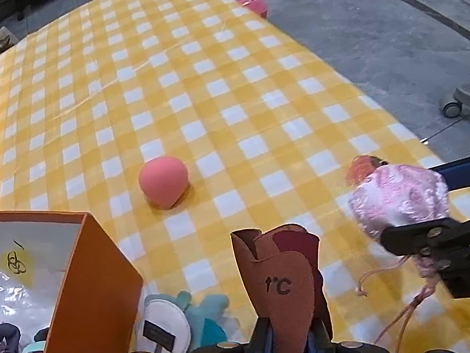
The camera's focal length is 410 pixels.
Q: Which side of the pink egg-shaped sponge, right or left from the camera's view, is farther from the brown leather pouch for a hand to reach in?
A: left
Q: If a scanner bar swept this photo starting at its right side, which would it pass over later, the pink egg-shaped sponge or the brown leather pouch?
A: the pink egg-shaped sponge
